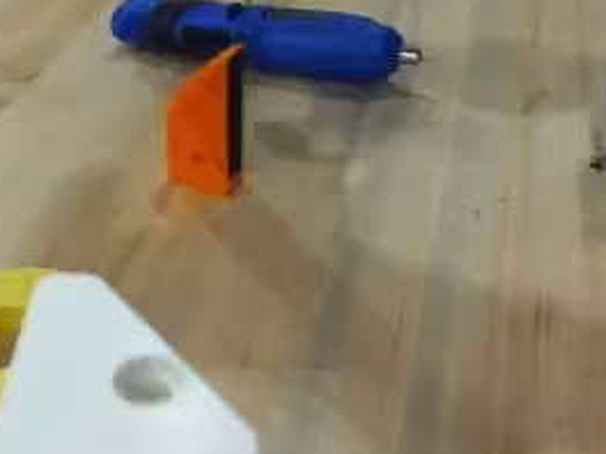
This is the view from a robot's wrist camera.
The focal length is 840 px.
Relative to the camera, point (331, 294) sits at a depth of 40.8 cm.
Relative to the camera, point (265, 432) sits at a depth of 34.3 cm.
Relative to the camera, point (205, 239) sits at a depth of 43.4 cm.
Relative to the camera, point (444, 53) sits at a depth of 61.2 cm.
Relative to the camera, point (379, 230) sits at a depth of 44.8 cm.
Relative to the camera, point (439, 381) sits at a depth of 36.9 cm.
